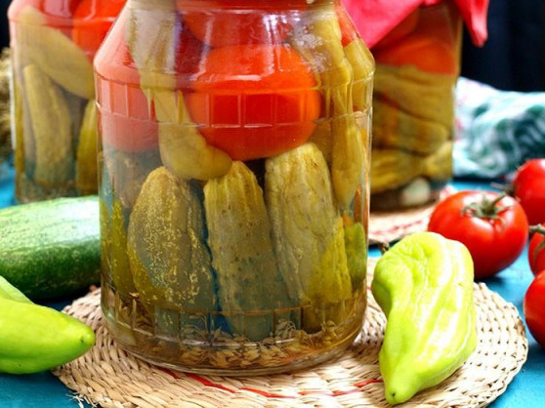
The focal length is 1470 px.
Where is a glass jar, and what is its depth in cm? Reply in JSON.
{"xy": [414, 107], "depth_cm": 66.8}
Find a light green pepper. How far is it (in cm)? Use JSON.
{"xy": [424, 312], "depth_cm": 50.7}
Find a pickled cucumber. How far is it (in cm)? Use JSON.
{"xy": [308, 234], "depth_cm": 50.7}
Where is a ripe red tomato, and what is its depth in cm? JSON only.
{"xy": [254, 100], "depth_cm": 49.2}
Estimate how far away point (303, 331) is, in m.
0.52
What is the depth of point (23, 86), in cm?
64.9
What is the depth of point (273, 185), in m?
0.50
